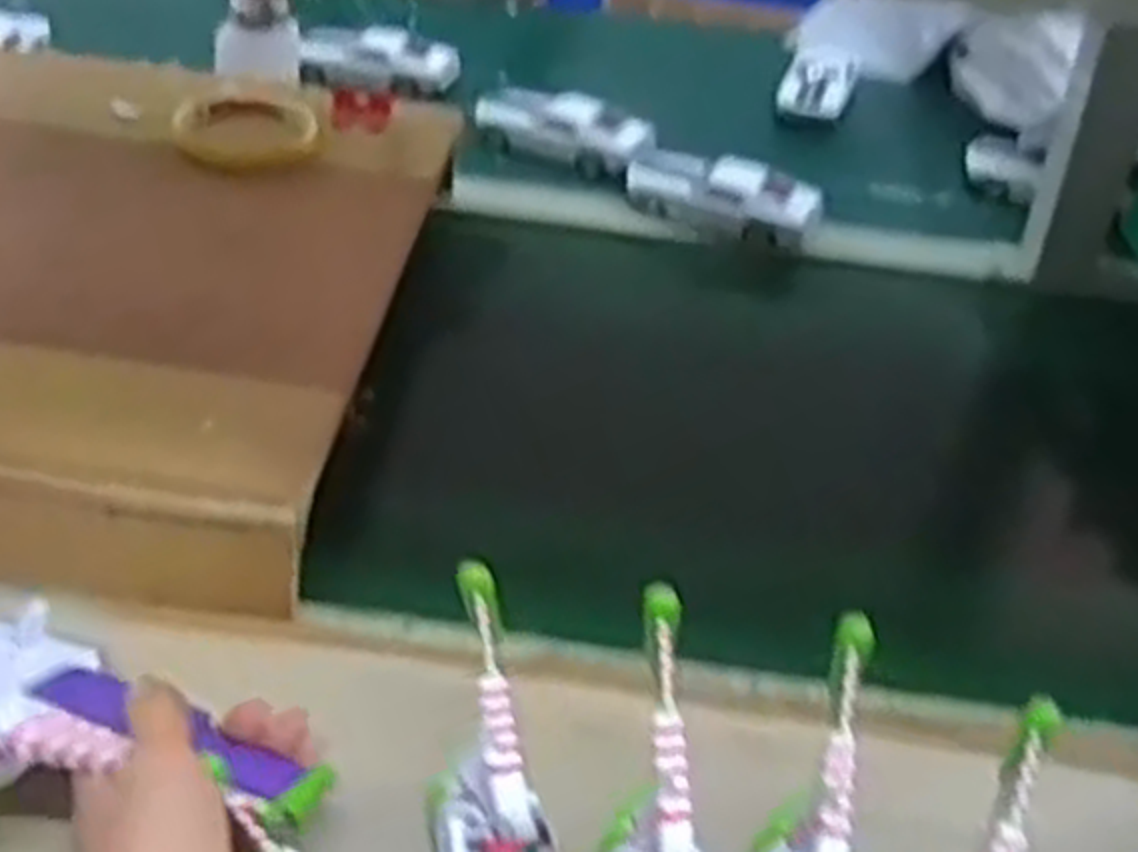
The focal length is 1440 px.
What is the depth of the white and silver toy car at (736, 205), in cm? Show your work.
Edge pixels: (625, 170), (820, 220)
Physical size ≈ 13.6 cm
Apparent size = √((820 − 625)² + (220 − 170)²) = 201 px
Distance = focal length × physical size / apparent size = 1440 × 13.6 / 201 = 97.4 cm
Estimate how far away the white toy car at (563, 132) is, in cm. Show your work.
Edge pixels: (480, 95), (647, 149)
Physical size ≈ 12.7 cm
Apparent size = √((647 − 480)² + (149 − 95)²) = 176 px
Distance = focal length × physical size / apparent size = 1440 × 12.7 / 176 = 103.9 cm
